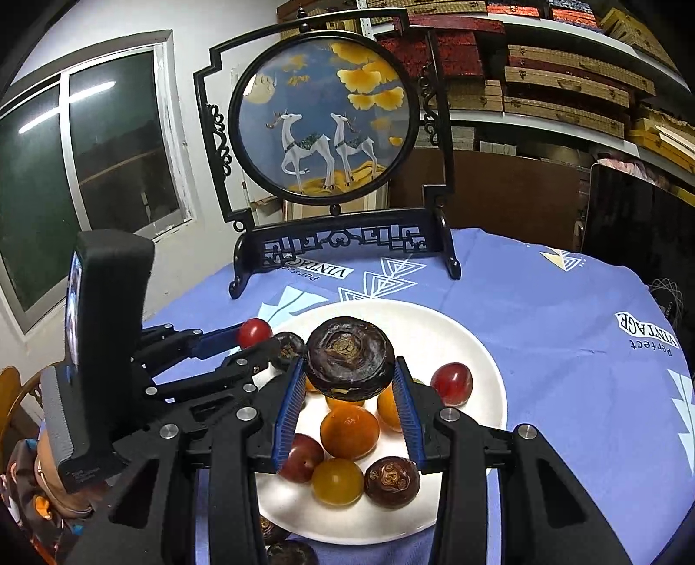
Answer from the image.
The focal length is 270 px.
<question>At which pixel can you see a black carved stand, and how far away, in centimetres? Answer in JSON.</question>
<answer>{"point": [342, 242], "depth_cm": 46.1}</answer>
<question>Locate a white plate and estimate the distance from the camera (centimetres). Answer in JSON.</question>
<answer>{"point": [479, 350], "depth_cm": 22.9}</answer>
